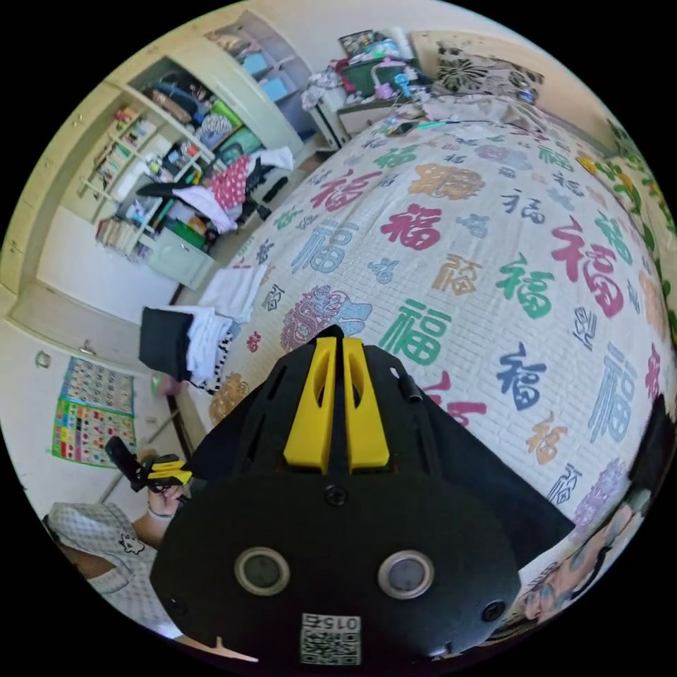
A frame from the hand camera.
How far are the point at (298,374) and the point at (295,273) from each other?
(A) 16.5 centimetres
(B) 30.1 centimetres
(B) 30.1 centimetres
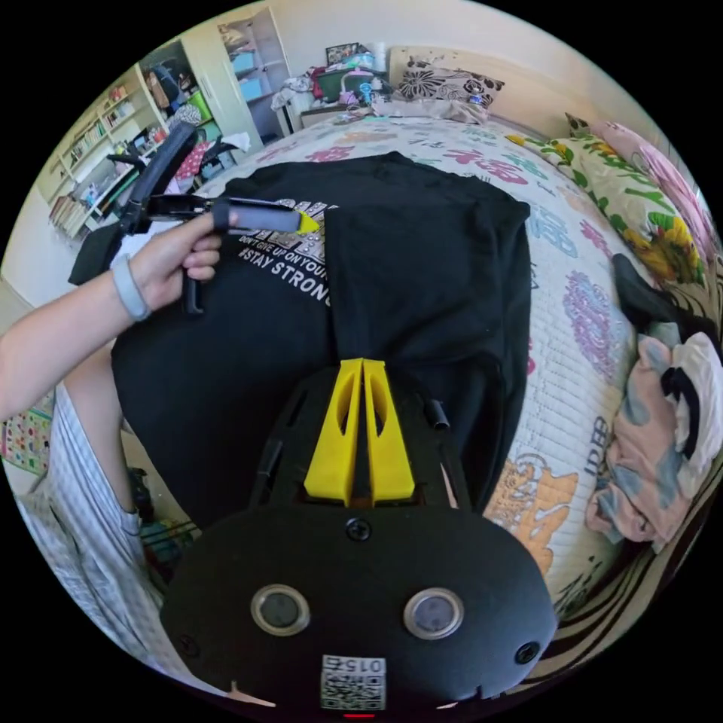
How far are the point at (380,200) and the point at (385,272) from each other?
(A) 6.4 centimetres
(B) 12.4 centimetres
(B) 12.4 centimetres
